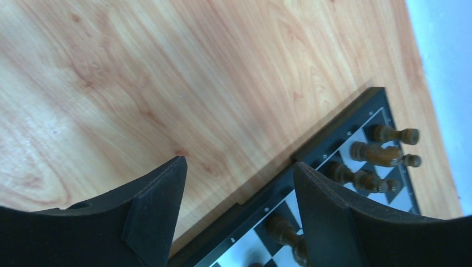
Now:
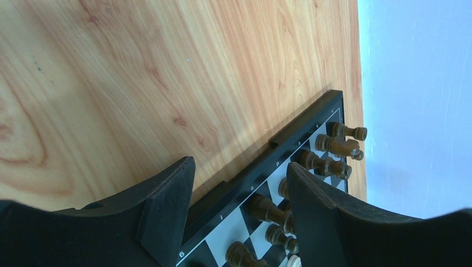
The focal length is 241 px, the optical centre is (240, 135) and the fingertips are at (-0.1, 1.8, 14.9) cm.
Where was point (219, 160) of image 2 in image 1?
[231, 182]
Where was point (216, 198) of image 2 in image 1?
[228, 219]
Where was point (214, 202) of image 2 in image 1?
[226, 223]
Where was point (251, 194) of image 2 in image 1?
[267, 215]
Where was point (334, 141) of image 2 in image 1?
[369, 149]
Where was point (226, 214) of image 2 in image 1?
[238, 237]
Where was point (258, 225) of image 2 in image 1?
[281, 246]
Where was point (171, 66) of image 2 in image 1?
[164, 105]
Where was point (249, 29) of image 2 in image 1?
[245, 49]
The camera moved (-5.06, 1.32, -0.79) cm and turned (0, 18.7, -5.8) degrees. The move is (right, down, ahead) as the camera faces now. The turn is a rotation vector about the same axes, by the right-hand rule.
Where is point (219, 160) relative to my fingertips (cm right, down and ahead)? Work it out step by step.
In image 1: (231, 182)
Lens distortion: small
Without the rotation = (231, 182) rotated by (0, -18.7, 5.8) degrees = (143, 180)
Disparity in x = 143 - 219 = -76 px
Pixels from centre = 143 - 240 = -97 px
Depth = (focal length × move right - pixels from centre × move ahead) / disparity = (241 × (-5.06) - (-97) × (-0.79)) / (-76) = (-1219.46 - 76.63) / (-76) = -1296.09 / (-76) = 17.1 cm
Right of the camera = (x - centre x) × depth / focal length = (219 - 240) × 17.1 / 241 = -1.5 cm
Down from the camera = (y - centre y) × depth / focal length = (160 - 135) × 17.1 / 241 = 1.8 cm
From the fingertips = (right, down, depth) - fingertips = (-1.5, 1.8, 17.1) - (-0.1, 1.8, 14.9) = (-1.4, 0.0, 2.2) cm
Between the fingers? maybe
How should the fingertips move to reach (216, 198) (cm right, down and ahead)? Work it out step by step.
In image 1: (228, 219)
Lens distortion: small
Without the rotation = (228, 219) rotated by (0, -18.7, 5.8) degrees = (135, 220)
Disparity in x = 135 - 216 = -81 px
Pixels from centre = 135 - 240 = -105 px
Depth = (focal length × move right - pixels from centre × move ahead) / disparity = (241 × (-5.06) - (-105) × (-0.79)) / (-81) = (-1219.46 - 82.95) / (-81) = -1302.41 / (-81) = 16.1 cm
Right of the camera = (x - centre x) × depth / focal length = (216 - 240) × 16.1 / 241 = -1.6 cm
Down from the camera = (y - centre y) × depth / focal length = (198 - 135) × 16.1 / 241 = 4.2 cm
From the fingertips = (right, down, depth) - fingertips = (-1.6, 4.2, 16.1) - (-0.1, 1.8, 14.9) = (-1.5, 2.4, 1.2) cm
Between the fingers? no
